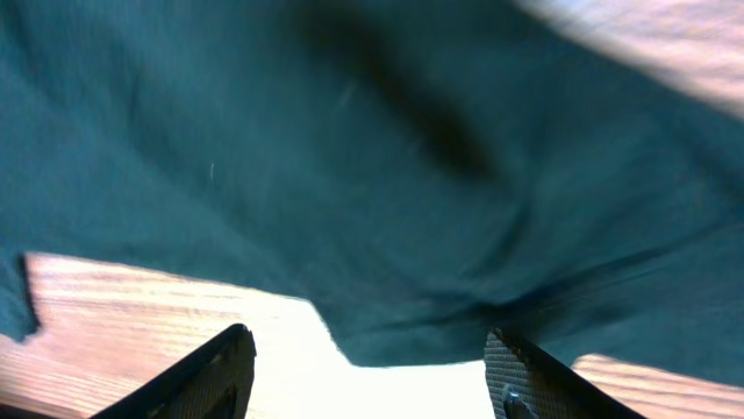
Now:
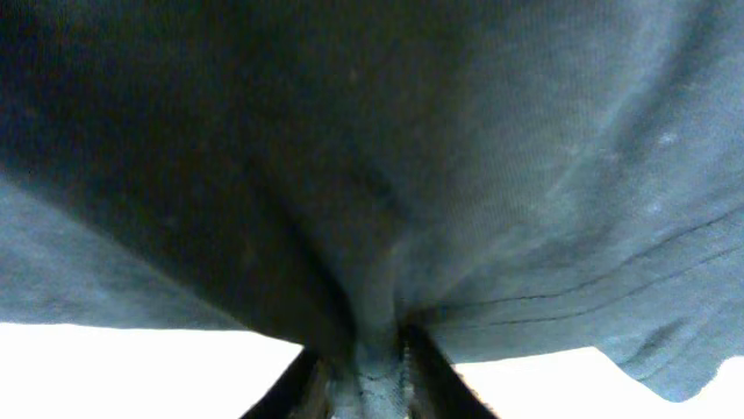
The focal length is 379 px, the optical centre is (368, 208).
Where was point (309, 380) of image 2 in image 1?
on the gripper
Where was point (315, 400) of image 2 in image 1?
on the gripper
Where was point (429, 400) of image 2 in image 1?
on the gripper
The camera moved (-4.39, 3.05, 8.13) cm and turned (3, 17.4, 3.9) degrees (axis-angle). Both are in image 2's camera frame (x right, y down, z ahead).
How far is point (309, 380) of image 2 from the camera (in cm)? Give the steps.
Match in image 1: it moves with the camera, so can't triangulate
Depth ~ 6.5 cm
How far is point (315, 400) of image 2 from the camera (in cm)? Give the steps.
Match in image 1: it moves with the camera, so can't triangulate
Depth ~ 6.7 cm
